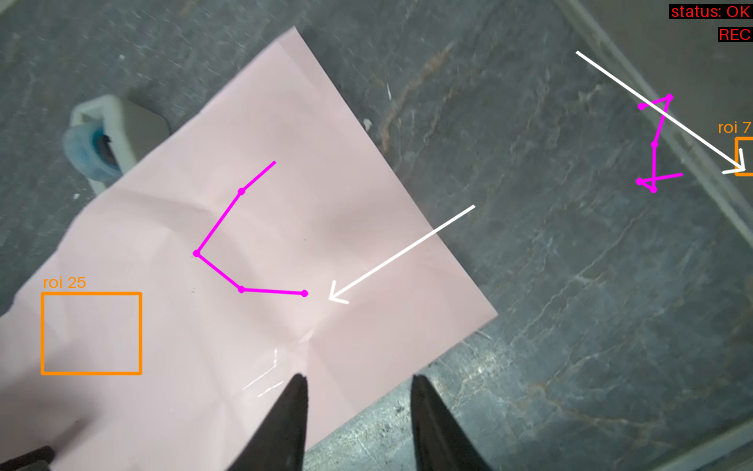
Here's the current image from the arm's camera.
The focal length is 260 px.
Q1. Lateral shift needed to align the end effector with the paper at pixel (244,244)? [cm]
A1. Left by 10.8 cm.

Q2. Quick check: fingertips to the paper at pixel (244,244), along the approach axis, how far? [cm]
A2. 15.9 cm.

